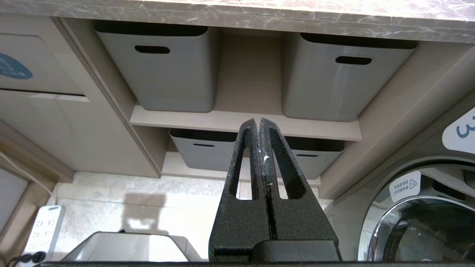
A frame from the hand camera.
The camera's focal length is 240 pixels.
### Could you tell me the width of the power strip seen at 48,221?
around 10.7cm

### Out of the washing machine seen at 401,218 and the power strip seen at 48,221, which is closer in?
the washing machine

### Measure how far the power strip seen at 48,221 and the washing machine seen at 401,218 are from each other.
around 125.4cm

